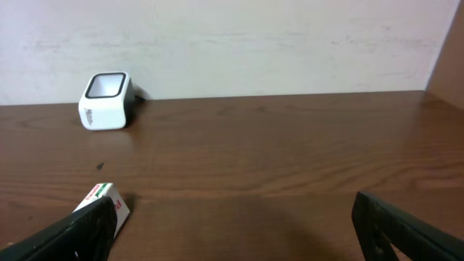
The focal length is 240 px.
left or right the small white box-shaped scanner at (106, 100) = left
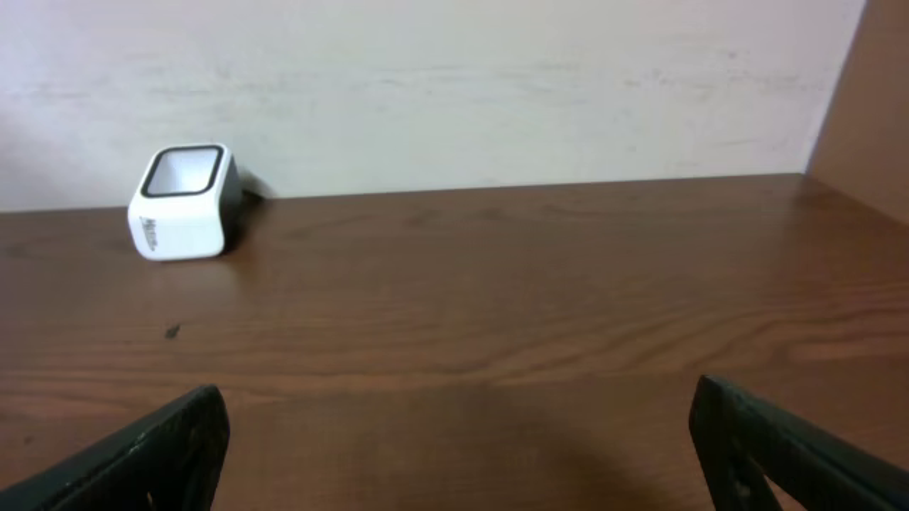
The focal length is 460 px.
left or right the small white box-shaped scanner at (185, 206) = left
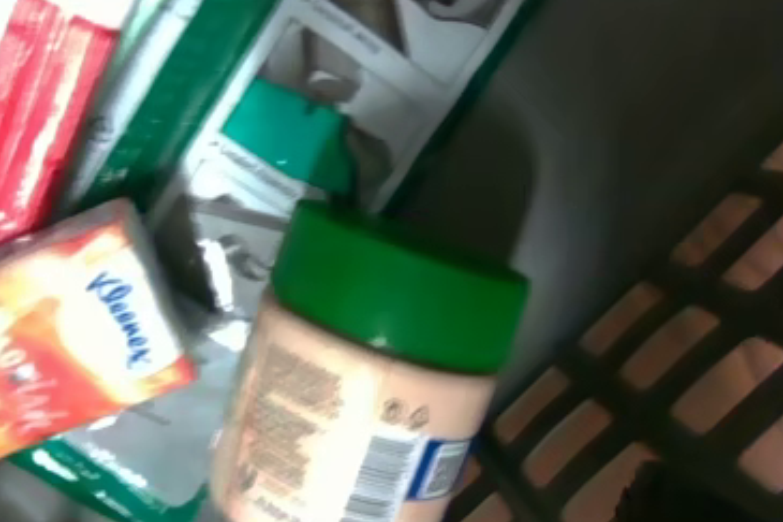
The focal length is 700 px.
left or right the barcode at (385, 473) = right
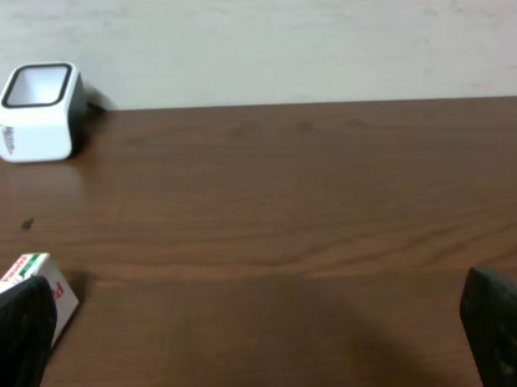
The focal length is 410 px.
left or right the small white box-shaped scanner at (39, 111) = left
